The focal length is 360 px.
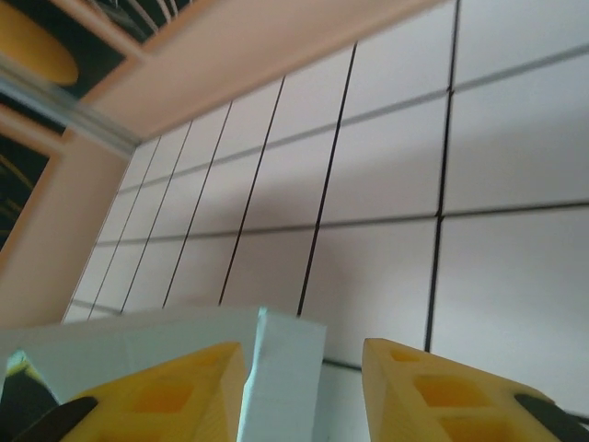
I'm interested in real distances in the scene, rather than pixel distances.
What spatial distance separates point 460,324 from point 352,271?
0.08 m

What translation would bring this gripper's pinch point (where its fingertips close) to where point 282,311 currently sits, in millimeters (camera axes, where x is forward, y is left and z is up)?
(192, 11, -34)

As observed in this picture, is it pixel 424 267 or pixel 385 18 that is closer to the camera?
pixel 424 267

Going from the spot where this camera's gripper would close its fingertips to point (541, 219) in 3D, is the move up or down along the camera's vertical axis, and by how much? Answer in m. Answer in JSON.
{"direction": "up", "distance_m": 0.037}

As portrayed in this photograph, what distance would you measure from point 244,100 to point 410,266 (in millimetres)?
339

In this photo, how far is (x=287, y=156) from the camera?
1.191 feet

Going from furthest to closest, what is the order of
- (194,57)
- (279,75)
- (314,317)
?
(194,57)
(279,75)
(314,317)

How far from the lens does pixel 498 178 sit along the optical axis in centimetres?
21.5

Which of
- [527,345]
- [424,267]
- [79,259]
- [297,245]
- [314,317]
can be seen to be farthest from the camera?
[79,259]

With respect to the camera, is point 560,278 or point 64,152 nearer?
point 560,278

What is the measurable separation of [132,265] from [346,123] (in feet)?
1.16

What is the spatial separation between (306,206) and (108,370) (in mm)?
207

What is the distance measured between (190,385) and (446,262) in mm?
183

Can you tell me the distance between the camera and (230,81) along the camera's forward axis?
1.675 feet

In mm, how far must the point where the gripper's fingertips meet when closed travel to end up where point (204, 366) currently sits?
28

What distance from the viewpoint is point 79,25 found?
48.5cm

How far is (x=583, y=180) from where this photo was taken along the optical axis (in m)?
0.18

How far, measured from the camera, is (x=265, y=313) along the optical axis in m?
0.18

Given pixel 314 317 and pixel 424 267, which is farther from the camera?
pixel 314 317

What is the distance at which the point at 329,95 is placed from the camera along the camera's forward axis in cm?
35.7

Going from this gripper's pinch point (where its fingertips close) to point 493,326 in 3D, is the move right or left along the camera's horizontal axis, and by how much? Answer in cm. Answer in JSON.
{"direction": "right", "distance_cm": 10.1}

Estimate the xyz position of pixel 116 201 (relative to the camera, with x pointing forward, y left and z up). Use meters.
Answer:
(0.654, 0.322, 0.043)

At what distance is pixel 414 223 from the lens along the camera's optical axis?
24.0cm

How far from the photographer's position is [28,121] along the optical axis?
0.64 metres

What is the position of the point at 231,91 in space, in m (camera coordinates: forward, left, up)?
(0.521, 0.090, 0.191)

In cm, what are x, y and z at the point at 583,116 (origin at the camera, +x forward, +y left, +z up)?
(19.7, -15.8, 5.9)
